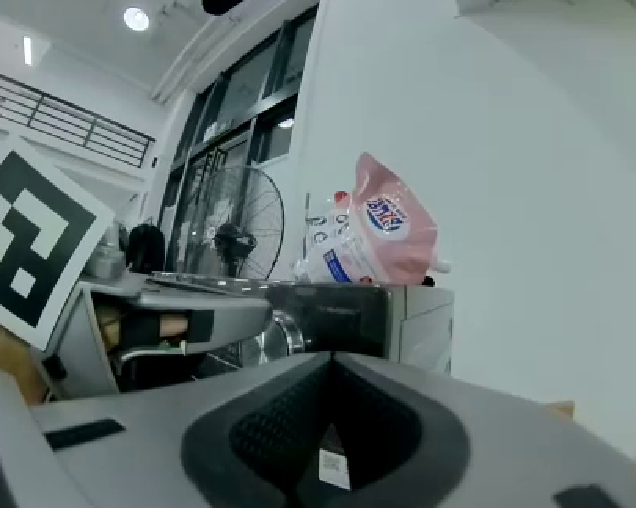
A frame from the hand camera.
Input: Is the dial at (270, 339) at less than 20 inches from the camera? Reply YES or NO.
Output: YES
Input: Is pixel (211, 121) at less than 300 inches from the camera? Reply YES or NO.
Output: YES
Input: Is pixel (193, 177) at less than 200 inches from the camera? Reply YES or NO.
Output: YES
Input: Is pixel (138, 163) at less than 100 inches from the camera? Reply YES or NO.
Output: NO
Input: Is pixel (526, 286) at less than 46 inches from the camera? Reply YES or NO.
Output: YES
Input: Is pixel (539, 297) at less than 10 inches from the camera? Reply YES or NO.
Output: NO
